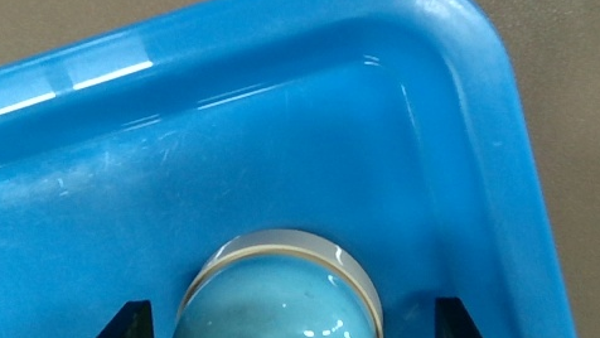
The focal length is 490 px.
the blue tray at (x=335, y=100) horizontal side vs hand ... Right
